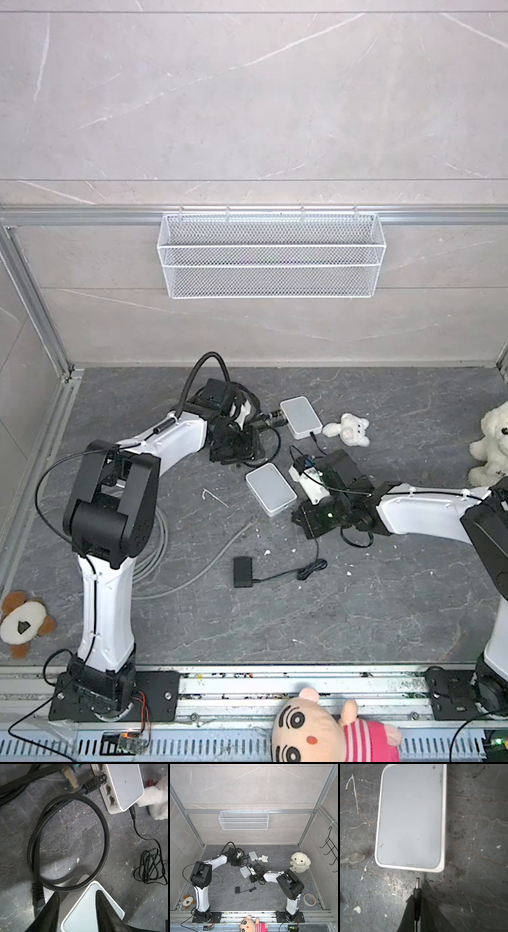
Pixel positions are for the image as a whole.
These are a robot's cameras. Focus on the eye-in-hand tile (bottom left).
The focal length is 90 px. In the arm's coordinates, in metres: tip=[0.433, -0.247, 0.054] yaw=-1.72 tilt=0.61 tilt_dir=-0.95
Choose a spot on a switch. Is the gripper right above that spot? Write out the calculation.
Switch: pixel (89, 909)
Where the gripper would land: (63, 881)
Error right in the picture ≈ 0.028 m
Error up in the picture ≈ -0.034 m
Picture right, in the arm's axes = (cos(yaw), sin(yaw)) = (cos(-1.72), sin(-1.72)) = (-0.149, -0.989)
Picture up, in the arm's axes = (-sin(yaw), cos(yaw)) = (0.989, -0.149)
Move = error right × picture right + error up × picture up = 0.028 × (-0.149, -0.989) + (-0.034) × (0.989, -0.149) = (-0.038, -0.023) m
Target = tip + move = (0.433, -0.247) + (-0.038, -0.023) = (0.395, -0.270) m
Distance to move = √((-0.038)² + (-0.023)²) = 0.044 m
Lined up (within 0.02 m)? 0.044 ≥ 0.02, so no
